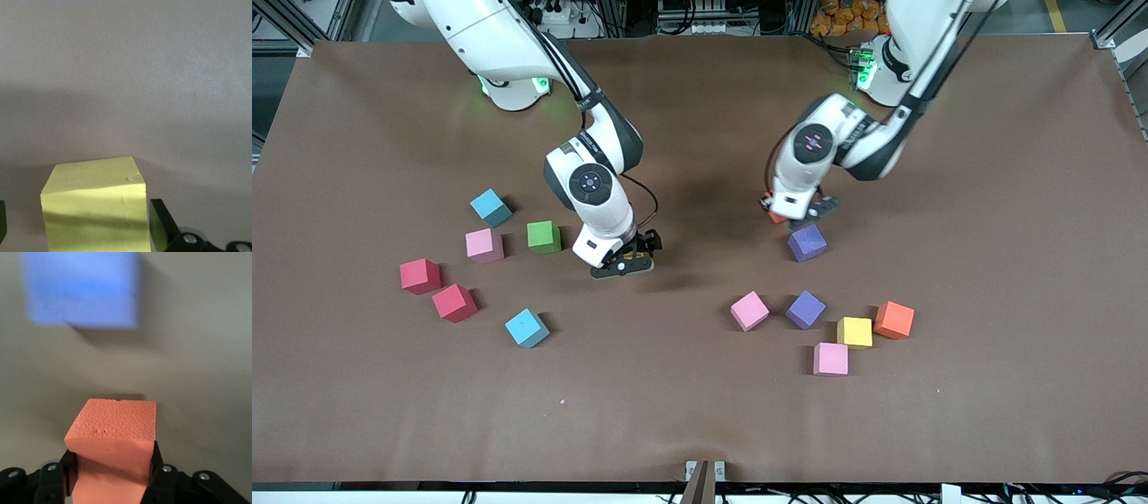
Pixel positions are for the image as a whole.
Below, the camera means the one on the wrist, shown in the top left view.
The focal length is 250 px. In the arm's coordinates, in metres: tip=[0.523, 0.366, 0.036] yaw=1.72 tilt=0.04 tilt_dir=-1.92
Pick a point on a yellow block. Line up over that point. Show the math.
Yellow block: pixel (96, 214)
Going straight down, the gripper lands at: (78, 202)
Error right in the picture: about 0.012 m
Error up in the picture: about 0.002 m
Picture right, in the arm's axes = (cos(yaw), sin(yaw)) = (cos(1.72), sin(1.72)) = (-0.149, 0.989)
Picture up, in the arm's axes = (-sin(yaw), cos(yaw)) = (-0.989, -0.149)
Move = error right * picture right + error up * picture up = 0.012 * (-0.149, 0.989) + 0.002 * (-0.989, -0.149) = (-0.004, 0.012) m
Target = tip + move = (0.523, 0.366) + (-0.004, 0.012) = (0.519, 0.378) m
Length of the move = sqrt((-0.004)^2 + 0.012^2) = 0.013 m
Lined up already (within 0.02 m)? 0.013 < 0.02, so yes
